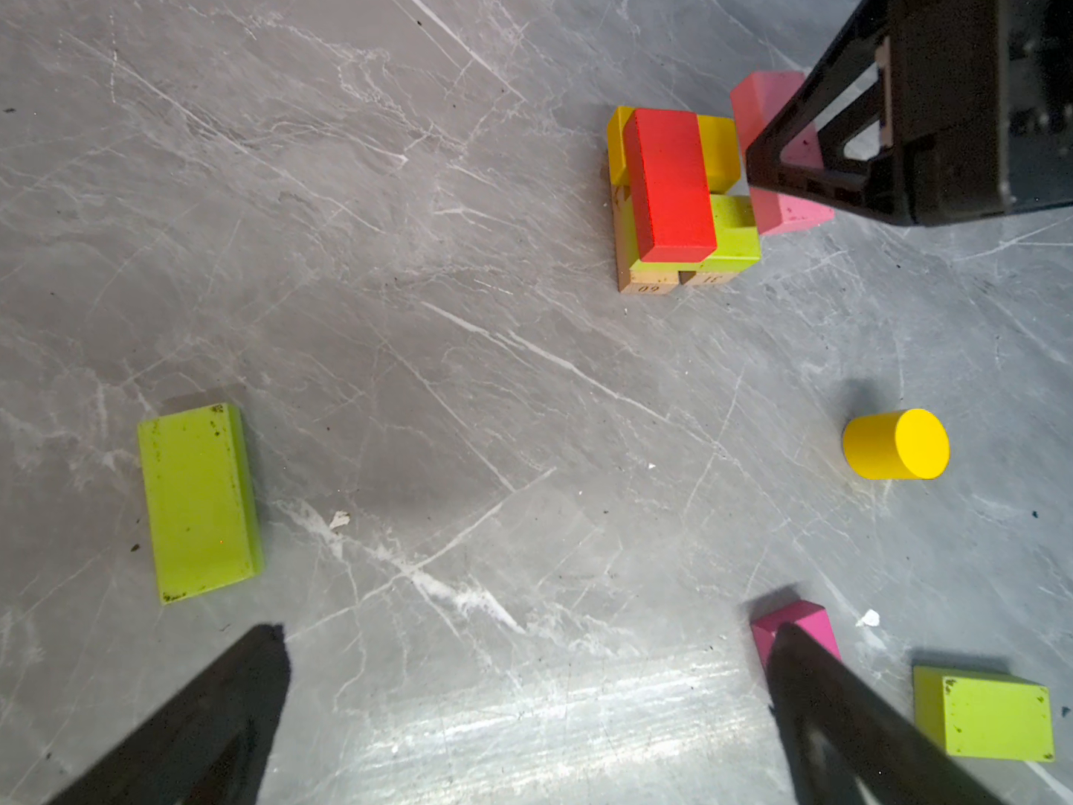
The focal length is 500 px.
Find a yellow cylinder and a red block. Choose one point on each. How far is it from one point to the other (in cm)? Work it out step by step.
Yellow cylinder: pixel (895, 445), depth ≈ 22.6 cm
Red block: pixel (672, 210), depth ≈ 20.8 cm
Gap in the image plane ≈ 14.2 cm
Depth gap = 22.6 − 20.8 = 1.8 cm
Distance = √(gap in the image plane² + depth gap²) = √(14.2² + 1.8²) = 14.3 cm
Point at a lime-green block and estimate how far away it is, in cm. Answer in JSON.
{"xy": [191, 445], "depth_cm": 18.1}
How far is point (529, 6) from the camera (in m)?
0.268
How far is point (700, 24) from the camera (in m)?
0.291
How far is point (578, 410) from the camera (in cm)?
23.0
